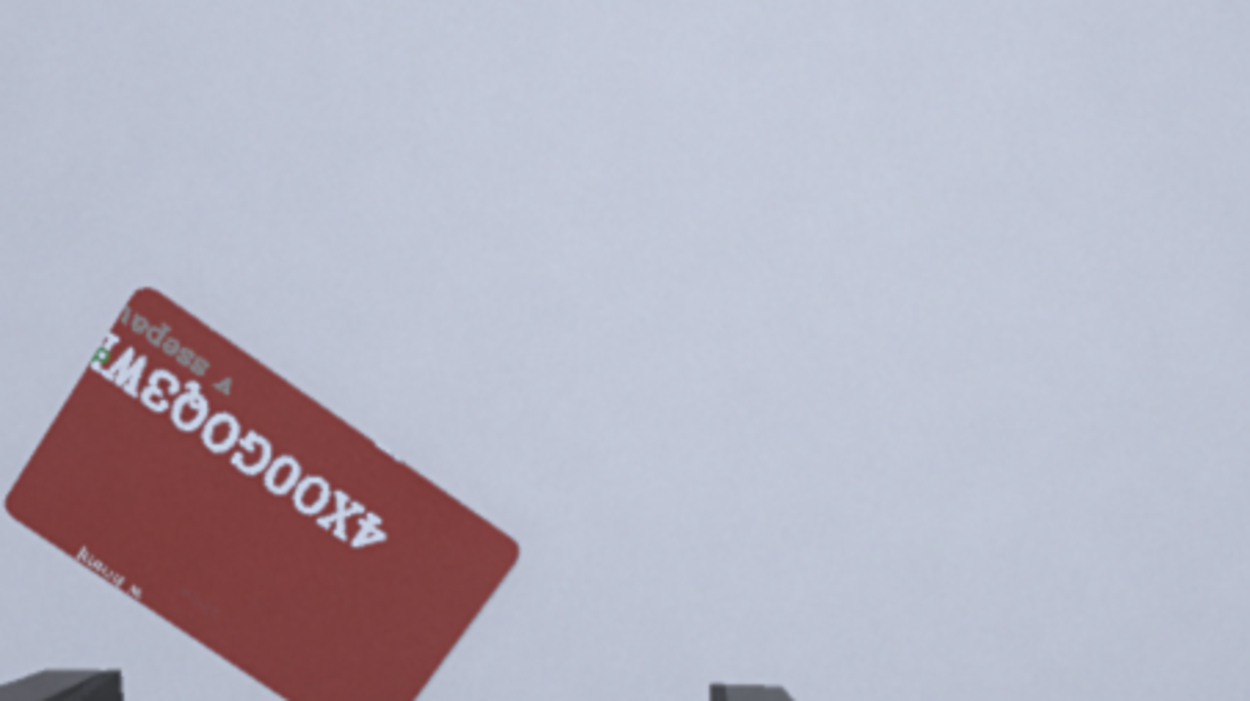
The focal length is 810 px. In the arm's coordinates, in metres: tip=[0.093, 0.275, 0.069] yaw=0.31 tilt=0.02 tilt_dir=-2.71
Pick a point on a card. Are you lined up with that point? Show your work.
Card: at (258, 522)
Where the gripper would land: (525, 531)
Offset right in the picture ≈ -0.050 m
Offset up in the picture ≈ 0.000 m
Picture right, in the arm's axes = (cos(yaw), sin(yaw)) = (cos(0.31), sin(0.31)) = (0.952, 0.305)
Picture up, in the arm's axes = (-sin(yaw), cos(yaw)) = (-0.305, 0.952)
Move = offset right × picture right + offset up × picture up = -0.050 × (0.952, 0.305) + 0.000 × (-0.305, 0.952) = (-0.048, -0.015) m
Target = tip + move = (0.093, 0.275) + (-0.048, -0.015) = (0.045, 0.260) m
Length of the move = √((-0.048)² + (-0.015)²) = 0.050 m
Lined up (within 0.02 m)? 0.050 ≥ 0.02, so no
